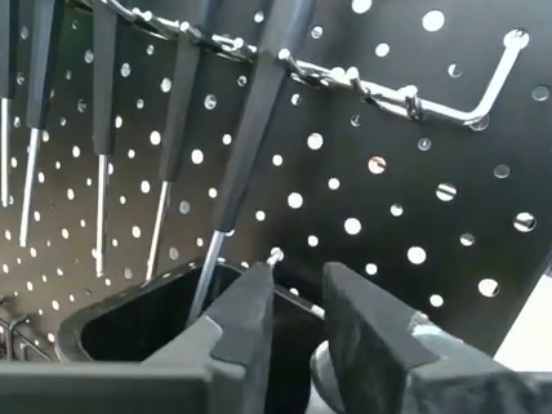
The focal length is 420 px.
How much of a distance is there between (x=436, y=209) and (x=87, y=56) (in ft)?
0.58

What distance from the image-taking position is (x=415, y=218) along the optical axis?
0.15 m

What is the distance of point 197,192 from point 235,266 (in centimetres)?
4.1

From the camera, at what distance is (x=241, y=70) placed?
0.550 feet

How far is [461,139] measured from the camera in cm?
13.8

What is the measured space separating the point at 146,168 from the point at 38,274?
11.8 centimetres

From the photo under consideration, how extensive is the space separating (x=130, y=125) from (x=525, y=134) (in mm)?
161

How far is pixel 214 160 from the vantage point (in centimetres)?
18.1

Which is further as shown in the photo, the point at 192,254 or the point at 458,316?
the point at 192,254

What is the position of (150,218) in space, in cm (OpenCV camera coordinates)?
(-6.2, 0.6, 20.3)

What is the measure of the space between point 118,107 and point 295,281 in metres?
0.12

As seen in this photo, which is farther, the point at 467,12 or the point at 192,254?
the point at 192,254

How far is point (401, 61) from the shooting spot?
14.1 cm

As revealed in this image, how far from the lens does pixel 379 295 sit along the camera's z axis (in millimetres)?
84

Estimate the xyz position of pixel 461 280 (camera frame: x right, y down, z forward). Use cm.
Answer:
(6.4, 2.5, 14.8)

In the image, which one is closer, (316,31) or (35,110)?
(316,31)

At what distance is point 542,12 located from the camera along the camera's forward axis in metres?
0.12

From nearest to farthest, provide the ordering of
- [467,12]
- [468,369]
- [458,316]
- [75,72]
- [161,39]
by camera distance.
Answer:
[468,369]
[467,12]
[458,316]
[161,39]
[75,72]

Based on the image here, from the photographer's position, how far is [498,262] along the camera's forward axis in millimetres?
142

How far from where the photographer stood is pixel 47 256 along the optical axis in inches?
9.64

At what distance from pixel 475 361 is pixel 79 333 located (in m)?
0.10

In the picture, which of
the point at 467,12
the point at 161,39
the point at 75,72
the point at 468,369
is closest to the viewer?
the point at 468,369

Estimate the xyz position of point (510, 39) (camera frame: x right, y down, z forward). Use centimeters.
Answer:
(7.0, -5.0, 12.6)
